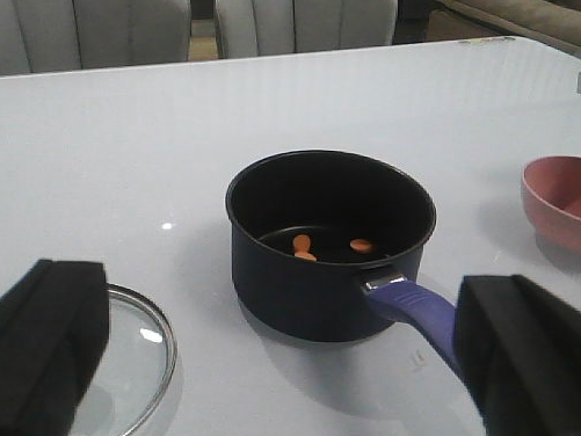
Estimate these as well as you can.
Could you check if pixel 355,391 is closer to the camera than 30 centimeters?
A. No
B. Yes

A

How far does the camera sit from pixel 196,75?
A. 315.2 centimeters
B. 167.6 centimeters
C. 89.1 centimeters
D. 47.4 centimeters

C

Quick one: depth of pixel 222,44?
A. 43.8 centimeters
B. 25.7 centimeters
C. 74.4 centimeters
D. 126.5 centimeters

D

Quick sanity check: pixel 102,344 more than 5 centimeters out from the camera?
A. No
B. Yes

B

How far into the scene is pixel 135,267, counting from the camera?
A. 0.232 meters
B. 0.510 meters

B

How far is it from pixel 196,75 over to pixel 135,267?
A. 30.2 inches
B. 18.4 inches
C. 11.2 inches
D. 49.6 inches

B

